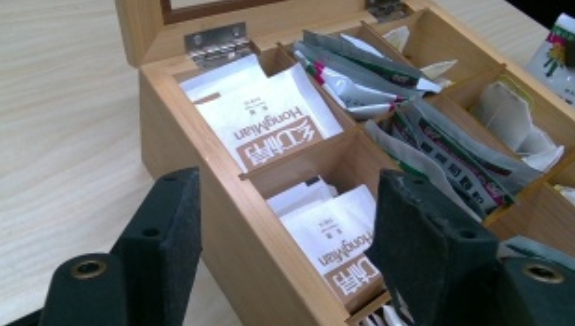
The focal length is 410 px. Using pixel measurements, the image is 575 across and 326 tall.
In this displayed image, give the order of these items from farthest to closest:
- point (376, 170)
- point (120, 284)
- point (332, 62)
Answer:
point (332, 62), point (376, 170), point (120, 284)

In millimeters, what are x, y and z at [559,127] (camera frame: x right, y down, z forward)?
(166, -21, 262)

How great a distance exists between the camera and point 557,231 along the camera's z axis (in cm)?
22.0

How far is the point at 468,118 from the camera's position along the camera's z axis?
0.766ft

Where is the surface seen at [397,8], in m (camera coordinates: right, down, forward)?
(0.076, -0.108, 0.295)

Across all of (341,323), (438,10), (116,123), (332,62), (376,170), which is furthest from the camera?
(438,10)

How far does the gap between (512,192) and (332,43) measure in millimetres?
120

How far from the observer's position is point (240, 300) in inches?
7.53

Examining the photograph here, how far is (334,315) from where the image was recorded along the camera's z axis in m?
0.140

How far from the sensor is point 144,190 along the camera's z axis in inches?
9.27

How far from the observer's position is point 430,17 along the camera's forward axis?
305 millimetres

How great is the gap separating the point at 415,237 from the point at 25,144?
24.0cm

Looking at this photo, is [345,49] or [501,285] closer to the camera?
[501,285]

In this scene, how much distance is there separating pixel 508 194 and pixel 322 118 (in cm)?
9.4

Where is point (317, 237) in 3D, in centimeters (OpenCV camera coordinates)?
(1.3, 3.4, 18.5)

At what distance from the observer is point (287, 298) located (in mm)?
151

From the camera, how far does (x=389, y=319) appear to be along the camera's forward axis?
0.161m

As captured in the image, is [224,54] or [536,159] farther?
[536,159]

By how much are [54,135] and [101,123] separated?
29 mm

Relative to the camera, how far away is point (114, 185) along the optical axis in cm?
23.2

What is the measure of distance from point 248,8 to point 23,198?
0.535 feet

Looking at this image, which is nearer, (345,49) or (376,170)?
(376,170)

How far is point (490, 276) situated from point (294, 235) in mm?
111
